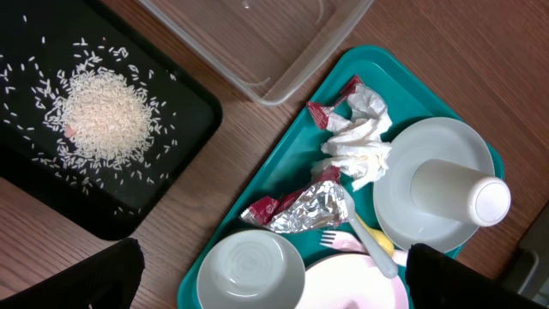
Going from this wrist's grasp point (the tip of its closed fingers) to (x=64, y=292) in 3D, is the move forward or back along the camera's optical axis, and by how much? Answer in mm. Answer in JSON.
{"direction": "back", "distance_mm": 34}

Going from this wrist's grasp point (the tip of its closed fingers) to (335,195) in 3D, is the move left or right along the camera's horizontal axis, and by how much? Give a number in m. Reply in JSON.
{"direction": "right", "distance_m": 0.068}

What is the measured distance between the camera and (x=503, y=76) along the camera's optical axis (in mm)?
397

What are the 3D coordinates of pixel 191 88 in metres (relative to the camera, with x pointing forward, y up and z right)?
(0.319, 0.076, -0.096)

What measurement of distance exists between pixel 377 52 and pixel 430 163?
162 millimetres

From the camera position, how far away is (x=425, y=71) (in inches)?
14.70

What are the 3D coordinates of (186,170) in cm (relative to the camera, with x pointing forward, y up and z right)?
(32.8, -1.8, -10.5)

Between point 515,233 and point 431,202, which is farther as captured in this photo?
point 515,233

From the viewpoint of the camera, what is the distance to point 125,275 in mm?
85

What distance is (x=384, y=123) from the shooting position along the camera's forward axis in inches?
12.16

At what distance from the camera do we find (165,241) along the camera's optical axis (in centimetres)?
33.2

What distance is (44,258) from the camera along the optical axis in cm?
31.0

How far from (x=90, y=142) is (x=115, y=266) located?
27.4 centimetres

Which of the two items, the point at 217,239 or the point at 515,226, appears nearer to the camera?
the point at 217,239

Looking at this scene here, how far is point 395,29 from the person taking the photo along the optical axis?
0.359 m

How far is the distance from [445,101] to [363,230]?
0.698 feet

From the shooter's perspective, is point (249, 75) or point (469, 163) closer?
point (249, 75)

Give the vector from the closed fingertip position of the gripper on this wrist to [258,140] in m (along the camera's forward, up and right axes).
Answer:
(0.246, 0.052, -0.019)

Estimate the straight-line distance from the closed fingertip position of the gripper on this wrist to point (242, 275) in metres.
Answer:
0.281

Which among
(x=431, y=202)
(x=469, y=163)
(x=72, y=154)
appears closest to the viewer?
(x=72, y=154)

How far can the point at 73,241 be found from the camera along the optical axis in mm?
313

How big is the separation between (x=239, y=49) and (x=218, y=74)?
39mm

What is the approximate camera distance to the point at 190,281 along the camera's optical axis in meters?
0.332

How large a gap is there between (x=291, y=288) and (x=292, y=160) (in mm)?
155

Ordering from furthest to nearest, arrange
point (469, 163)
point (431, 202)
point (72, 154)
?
point (469, 163) → point (431, 202) → point (72, 154)

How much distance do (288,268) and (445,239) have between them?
0.228m

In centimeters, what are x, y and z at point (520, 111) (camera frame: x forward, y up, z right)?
(40.8, 6.6, 36.2)
